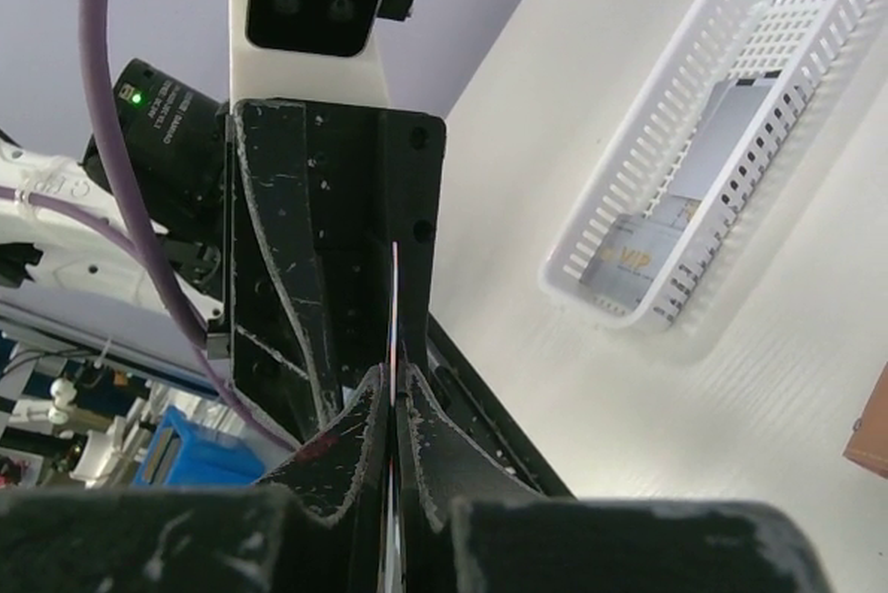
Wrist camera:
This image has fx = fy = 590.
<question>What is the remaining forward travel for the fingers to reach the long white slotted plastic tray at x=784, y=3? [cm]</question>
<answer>32.8 centimeters</answer>
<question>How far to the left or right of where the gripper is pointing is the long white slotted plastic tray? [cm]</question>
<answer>right by 26.2 centimeters</answer>
